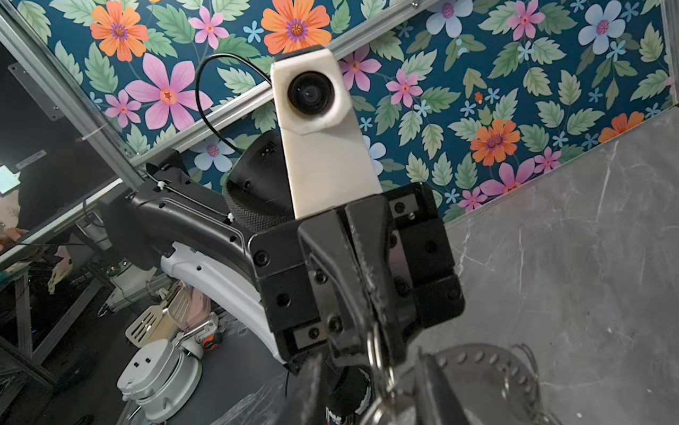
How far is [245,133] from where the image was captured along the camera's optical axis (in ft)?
2.28

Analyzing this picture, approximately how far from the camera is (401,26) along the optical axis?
602mm

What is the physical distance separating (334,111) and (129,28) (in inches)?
23.85

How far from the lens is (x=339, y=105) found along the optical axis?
0.17m

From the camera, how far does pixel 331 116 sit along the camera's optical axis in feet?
0.56

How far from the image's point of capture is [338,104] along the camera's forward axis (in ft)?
0.56

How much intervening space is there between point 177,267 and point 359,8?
0.47m

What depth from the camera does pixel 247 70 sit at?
25.04 inches

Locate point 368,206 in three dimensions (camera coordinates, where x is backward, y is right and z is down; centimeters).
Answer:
(-17.2, 1.5, -0.3)

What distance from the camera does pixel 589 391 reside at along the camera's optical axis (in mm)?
397

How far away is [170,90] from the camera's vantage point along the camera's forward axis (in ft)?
2.14

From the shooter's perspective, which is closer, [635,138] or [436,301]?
[436,301]

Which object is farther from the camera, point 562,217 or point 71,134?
point 71,134

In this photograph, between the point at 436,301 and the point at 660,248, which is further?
the point at 660,248

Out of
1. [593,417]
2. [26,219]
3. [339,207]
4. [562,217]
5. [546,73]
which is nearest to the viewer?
[339,207]

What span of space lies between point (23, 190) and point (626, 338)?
1077 millimetres

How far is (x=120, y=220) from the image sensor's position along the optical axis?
406 mm

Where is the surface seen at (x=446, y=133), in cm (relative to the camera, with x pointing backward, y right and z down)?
(-70.3, 22.3, -15.2)

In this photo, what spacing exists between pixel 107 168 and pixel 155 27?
1.093ft

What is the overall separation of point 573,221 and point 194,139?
0.67 meters

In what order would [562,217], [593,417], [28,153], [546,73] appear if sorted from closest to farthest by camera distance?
[593,417]
[562,217]
[546,73]
[28,153]

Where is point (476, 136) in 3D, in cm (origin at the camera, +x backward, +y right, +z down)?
(-70.6, 28.6, -14.7)

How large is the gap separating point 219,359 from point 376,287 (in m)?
0.76
